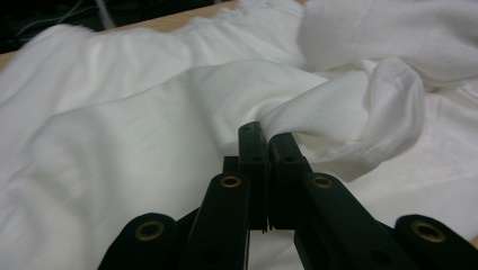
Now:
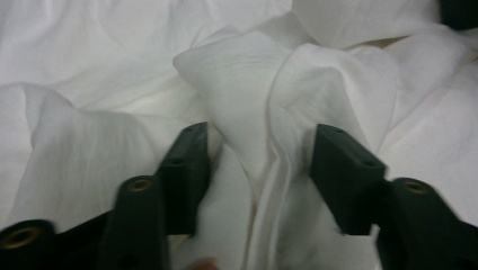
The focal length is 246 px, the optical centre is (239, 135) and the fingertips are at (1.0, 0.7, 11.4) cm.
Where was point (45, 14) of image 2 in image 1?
[91, 79]
